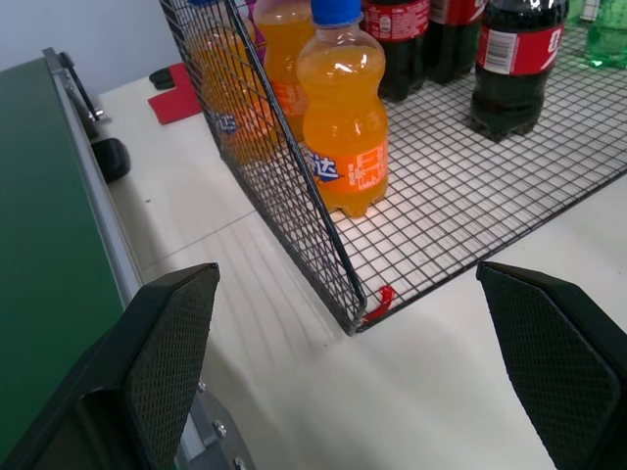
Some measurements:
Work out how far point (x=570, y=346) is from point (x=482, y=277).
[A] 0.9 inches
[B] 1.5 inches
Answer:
[B] 1.5 inches
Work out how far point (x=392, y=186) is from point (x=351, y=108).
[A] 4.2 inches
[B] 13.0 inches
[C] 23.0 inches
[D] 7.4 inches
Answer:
[A] 4.2 inches
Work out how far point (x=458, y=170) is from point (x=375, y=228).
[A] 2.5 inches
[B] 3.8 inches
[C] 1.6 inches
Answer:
[B] 3.8 inches
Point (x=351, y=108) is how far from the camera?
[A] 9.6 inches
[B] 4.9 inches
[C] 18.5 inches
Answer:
[A] 9.6 inches
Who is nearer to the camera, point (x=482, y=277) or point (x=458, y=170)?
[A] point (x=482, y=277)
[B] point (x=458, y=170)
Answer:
[A] point (x=482, y=277)
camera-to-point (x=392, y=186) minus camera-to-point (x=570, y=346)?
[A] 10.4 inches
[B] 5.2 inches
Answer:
[A] 10.4 inches
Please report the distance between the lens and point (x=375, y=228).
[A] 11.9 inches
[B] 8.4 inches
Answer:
[A] 11.9 inches
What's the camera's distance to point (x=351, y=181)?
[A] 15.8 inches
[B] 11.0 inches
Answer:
[B] 11.0 inches
